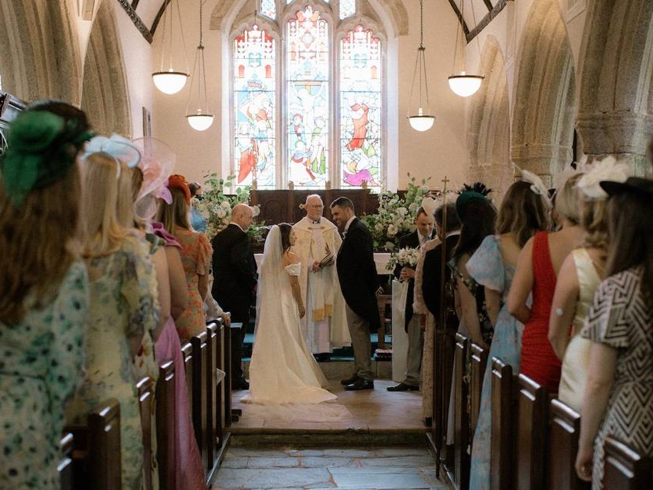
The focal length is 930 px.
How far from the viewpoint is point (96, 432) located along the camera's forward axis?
230 centimetres

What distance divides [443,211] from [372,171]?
32.1 ft

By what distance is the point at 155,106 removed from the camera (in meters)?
13.8

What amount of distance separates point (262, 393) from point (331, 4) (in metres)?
9.24

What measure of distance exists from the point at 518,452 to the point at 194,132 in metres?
11.4

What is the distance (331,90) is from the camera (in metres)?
14.5

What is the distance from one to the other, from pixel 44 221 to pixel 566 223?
1.81 m

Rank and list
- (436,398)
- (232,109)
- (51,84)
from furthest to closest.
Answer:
1. (232,109)
2. (51,84)
3. (436,398)

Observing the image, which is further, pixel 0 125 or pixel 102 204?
pixel 0 125

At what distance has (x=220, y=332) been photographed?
17.0ft

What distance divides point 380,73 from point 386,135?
1.00 meters

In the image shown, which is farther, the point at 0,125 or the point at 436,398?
the point at 0,125

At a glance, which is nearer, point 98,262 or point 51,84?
point 98,262

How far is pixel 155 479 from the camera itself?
3053mm

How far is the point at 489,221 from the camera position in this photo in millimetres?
4245

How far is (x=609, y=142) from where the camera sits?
24.8ft

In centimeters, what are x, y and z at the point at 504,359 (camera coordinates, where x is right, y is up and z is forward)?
(69, -45, 360)

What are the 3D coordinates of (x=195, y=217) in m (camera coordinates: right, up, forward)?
(-0.73, 0.16, 5.19)

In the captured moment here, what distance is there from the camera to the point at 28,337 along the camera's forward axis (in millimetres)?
1912

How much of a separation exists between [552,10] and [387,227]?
10.4 ft

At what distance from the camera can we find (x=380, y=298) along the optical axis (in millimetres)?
8934

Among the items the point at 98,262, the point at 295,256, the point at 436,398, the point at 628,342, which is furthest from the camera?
the point at 295,256

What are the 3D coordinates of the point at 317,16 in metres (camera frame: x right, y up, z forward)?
(-0.14, 3.59, 14.53)
